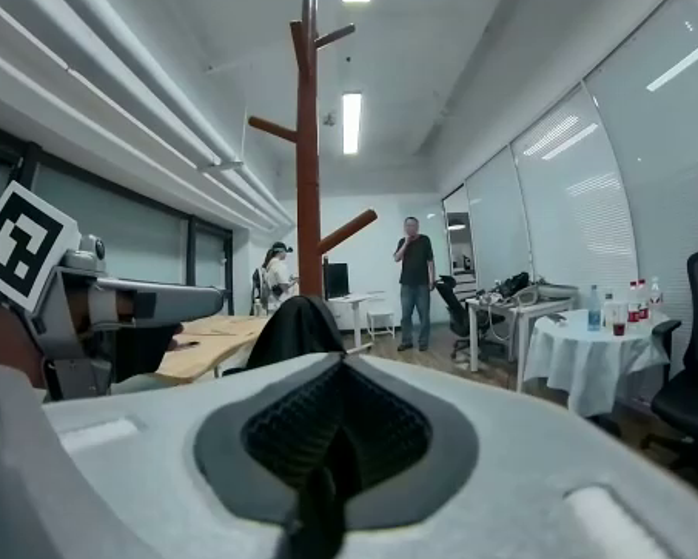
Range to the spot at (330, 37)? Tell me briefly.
I'd say 1.0 ft.

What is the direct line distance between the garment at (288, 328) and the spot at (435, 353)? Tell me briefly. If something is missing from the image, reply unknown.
About 10.9 ft, straight-line.

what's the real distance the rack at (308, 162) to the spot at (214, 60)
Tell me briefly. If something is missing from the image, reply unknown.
It comes to 9.2 ft.

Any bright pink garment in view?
no

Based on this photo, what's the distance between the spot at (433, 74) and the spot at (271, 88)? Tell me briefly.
Best guess: 6.9 ft.

